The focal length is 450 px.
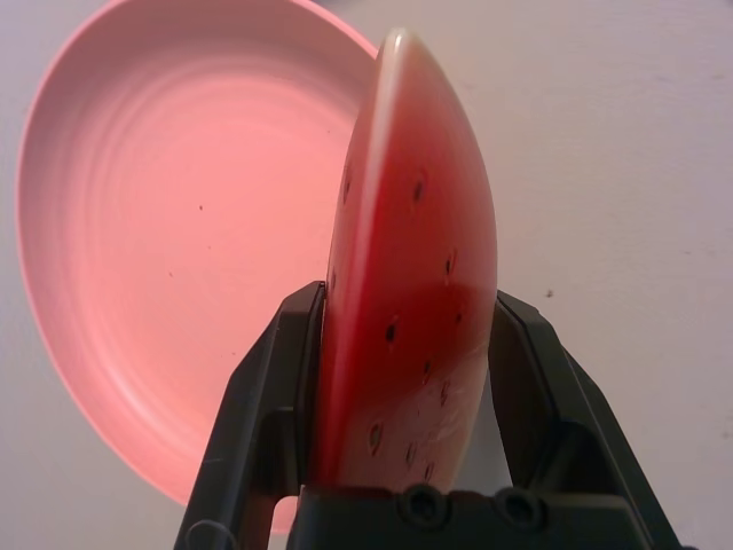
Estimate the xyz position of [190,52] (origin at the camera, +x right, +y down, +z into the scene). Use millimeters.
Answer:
(-63, -81, 162)

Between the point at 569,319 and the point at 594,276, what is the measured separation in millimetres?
14

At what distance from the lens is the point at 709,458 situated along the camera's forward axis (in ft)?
0.40

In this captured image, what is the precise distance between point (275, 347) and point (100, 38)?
14.5 cm

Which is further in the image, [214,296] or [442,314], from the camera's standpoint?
[214,296]

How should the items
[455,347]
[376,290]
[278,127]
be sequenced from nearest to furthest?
1. [376,290]
2. [455,347]
3. [278,127]

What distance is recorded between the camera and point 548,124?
0.13m

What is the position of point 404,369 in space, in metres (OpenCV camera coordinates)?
(0.007, 0.018, 0.086)

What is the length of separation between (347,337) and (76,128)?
173 millimetres

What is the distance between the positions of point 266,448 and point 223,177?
12.6 cm

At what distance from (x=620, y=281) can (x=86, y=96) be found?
0.659 ft

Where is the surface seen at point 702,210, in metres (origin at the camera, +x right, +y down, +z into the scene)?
(0.084, -0.017, 0.113)

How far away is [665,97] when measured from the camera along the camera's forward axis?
112 millimetres

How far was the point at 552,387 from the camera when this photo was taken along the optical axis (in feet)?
0.27

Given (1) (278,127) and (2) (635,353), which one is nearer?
(2) (635,353)

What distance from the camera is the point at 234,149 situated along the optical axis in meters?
0.17

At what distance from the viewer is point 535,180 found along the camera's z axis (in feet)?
0.43

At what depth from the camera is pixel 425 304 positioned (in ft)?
0.28

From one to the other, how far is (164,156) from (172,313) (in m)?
0.07

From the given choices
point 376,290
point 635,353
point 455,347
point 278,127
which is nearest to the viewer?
point 376,290

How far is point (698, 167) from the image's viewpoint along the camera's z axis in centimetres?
11.2

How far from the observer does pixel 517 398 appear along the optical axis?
94 millimetres

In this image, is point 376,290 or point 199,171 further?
point 199,171
